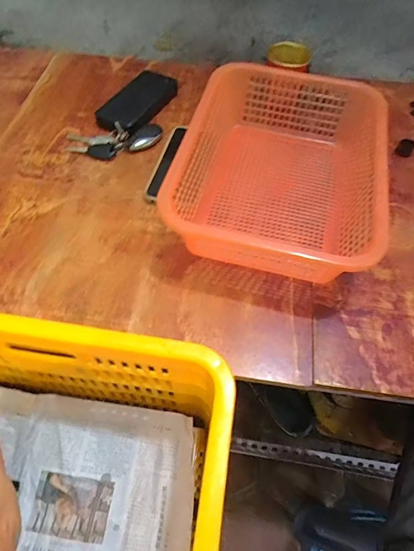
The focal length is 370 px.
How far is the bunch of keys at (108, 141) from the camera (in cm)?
58.4
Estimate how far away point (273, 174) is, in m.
0.457
